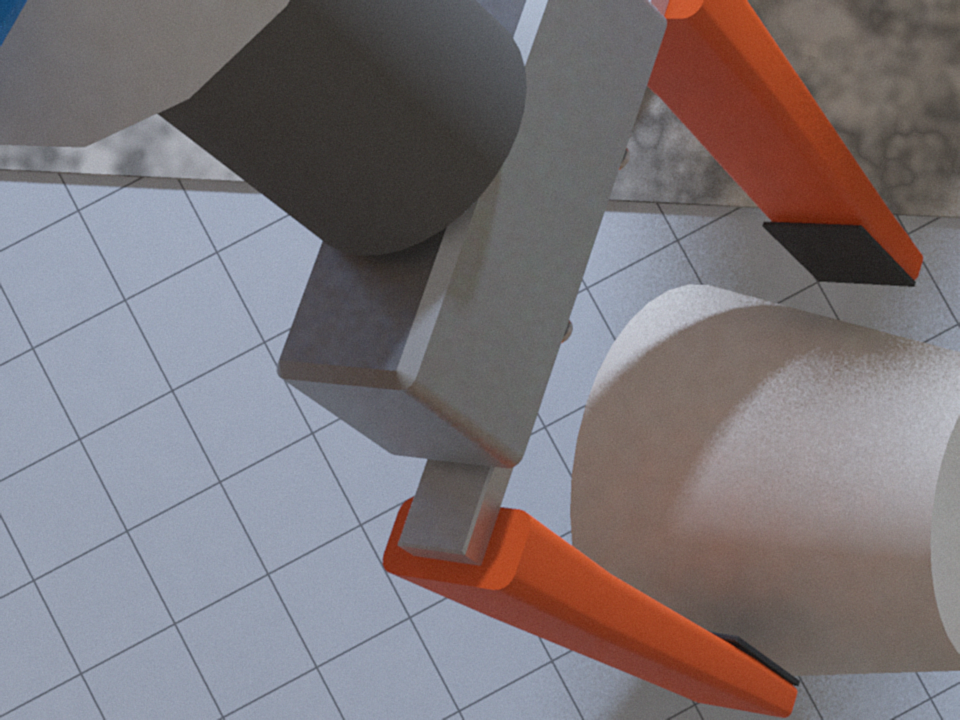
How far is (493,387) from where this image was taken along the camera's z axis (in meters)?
0.430

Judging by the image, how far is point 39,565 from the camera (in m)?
0.627

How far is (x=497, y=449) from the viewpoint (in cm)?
43.3

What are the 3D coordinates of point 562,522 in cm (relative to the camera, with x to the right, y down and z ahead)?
(2.0, 4.0, 62.9)

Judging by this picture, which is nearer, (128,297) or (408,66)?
(408,66)

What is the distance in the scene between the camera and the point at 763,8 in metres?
0.644

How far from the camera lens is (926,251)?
63.8 centimetres

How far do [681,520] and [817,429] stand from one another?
34 millimetres

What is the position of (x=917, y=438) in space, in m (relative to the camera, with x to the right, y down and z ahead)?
(0.086, 0.015, 0.508)

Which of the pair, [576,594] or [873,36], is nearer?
[576,594]

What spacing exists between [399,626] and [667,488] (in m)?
0.119

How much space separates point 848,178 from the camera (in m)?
0.520

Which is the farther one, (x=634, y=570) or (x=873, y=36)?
(x=873, y=36)

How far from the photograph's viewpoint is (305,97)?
1.271 ft

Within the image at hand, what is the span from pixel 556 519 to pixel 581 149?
0.653ft

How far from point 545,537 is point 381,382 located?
0.156 ft

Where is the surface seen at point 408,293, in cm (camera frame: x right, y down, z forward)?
(-1.2, -1.1, 42.0)

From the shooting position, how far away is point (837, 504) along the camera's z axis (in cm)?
51.1

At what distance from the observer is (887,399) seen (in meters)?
0.516

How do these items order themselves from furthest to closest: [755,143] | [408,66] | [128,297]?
[128,297], [755,143], [408,66]

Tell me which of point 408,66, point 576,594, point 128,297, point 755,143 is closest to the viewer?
point 408,66

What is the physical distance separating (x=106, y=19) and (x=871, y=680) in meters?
0.340
